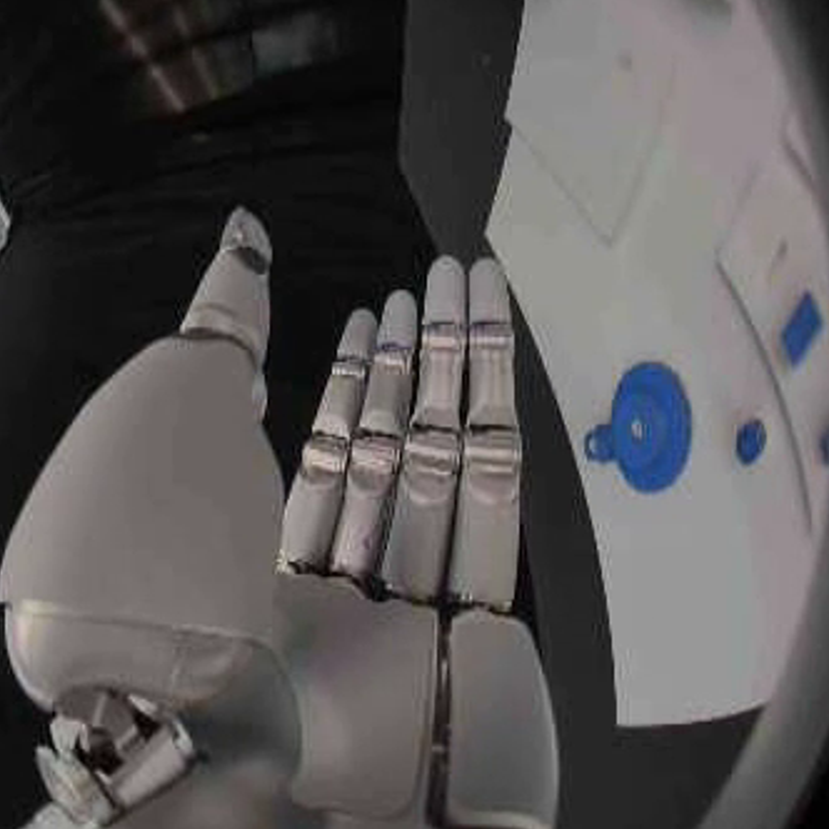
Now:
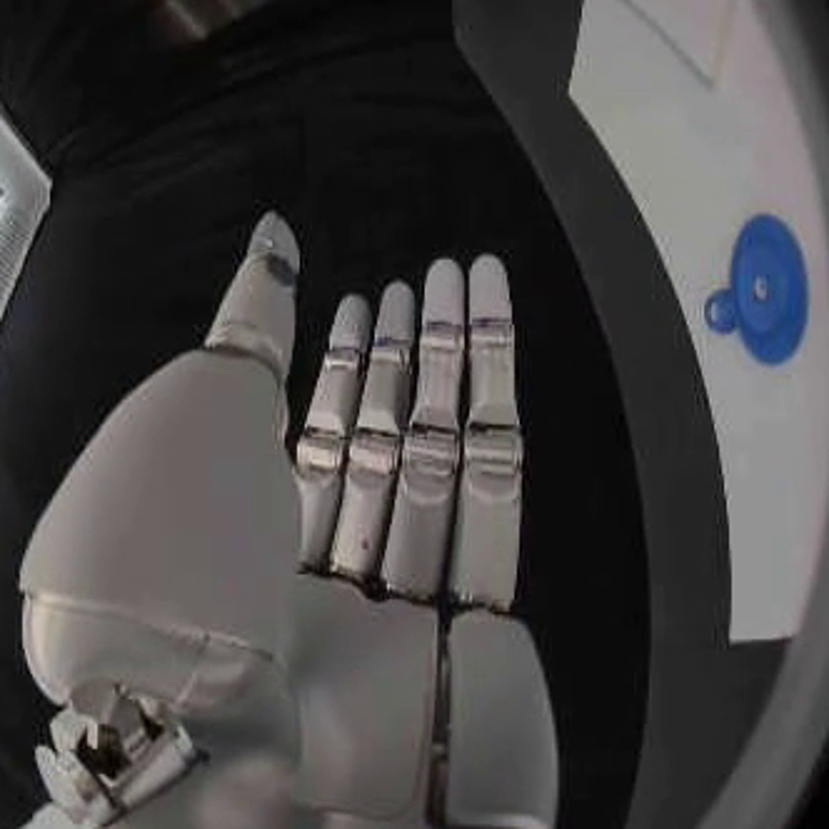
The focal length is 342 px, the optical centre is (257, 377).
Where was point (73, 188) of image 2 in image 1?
[31, 232]
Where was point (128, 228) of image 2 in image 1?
[71, 312]
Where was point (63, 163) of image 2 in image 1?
[24, 205]
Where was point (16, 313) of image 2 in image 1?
out of view
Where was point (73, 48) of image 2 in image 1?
[49, 90]
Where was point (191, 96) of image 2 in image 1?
[161, 171]
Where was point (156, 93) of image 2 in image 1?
[127, 158]
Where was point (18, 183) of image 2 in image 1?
out of view
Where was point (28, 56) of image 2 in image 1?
[4, 85]
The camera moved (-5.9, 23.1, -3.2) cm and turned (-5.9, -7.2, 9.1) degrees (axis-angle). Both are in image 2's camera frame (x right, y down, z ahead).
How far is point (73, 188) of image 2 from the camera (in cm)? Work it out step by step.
In image 1: (31, 232)
Lens distortion: too large to triangulate
Estimated depth: about 148.5 cm
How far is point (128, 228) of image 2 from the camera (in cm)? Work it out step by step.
In image 1: (71, 312)
Lens distortion: too large to triangulate
Estimated depth: about 112.8 cm
